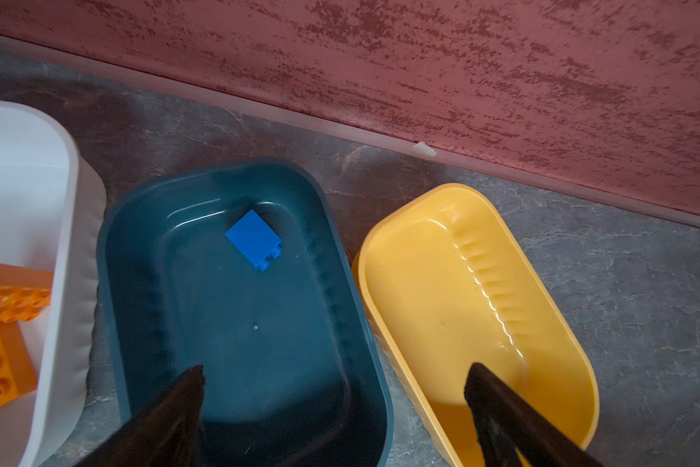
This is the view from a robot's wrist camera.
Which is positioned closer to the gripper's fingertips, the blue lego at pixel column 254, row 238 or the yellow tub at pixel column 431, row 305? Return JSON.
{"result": "blue lego"}
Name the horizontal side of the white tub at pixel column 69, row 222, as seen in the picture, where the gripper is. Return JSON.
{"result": "right"}
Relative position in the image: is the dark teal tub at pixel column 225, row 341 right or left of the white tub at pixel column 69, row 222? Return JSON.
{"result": "right"}
